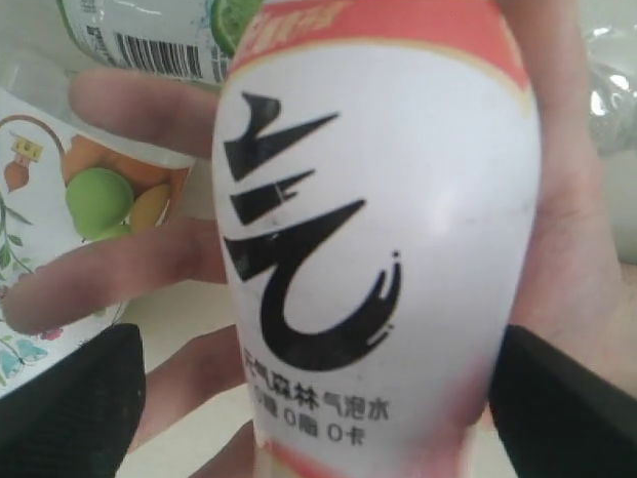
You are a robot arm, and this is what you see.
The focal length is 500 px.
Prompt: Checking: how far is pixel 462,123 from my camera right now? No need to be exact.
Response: 3 inches.

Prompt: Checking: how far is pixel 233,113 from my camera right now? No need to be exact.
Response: 3 inches.

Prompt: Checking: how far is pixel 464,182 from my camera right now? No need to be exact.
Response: 3 inches.

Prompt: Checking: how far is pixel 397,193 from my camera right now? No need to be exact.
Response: 3 inches.

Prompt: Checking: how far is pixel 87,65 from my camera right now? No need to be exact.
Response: 8 inches.

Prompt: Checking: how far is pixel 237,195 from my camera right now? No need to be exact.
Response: 3 inches.

